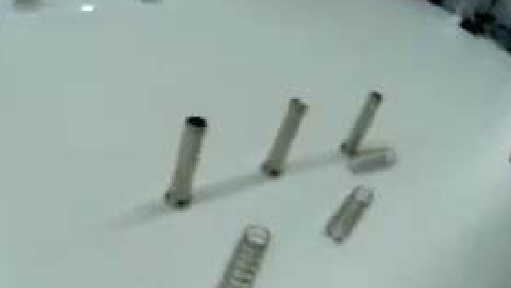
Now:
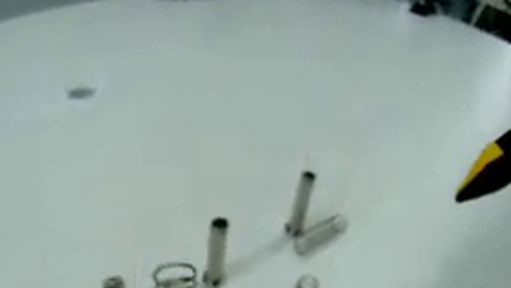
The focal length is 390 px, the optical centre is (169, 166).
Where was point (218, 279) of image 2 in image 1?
[277, 171]
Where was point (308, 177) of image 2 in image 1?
[375, 97]
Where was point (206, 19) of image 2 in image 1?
out of view
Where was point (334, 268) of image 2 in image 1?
[384, 192]
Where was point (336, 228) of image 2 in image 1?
[386, 160]
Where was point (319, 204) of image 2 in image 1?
[372, 138]
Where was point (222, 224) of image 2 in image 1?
[301, 105]
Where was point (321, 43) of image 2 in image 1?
[377, 21]
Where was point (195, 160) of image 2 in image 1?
[258, 72]
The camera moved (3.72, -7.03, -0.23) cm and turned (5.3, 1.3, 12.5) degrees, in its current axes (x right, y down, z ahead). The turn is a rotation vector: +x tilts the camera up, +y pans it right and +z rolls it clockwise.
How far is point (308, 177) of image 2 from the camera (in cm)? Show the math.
Same point in image 1: (375, 97)
Lens distortion: too large to triangulate
Depth by eye ≈ 28.2 cm
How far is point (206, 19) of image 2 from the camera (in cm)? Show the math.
Same point in image 1: out of view, so can't triangulate
Depth by eye ≈ 86.0 cm
